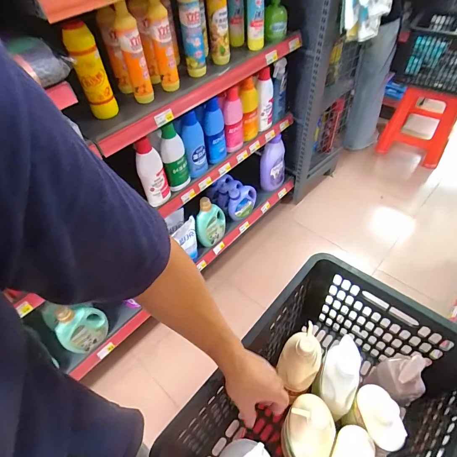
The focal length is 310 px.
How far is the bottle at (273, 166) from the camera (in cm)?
152.1
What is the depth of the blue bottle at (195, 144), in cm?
111.2
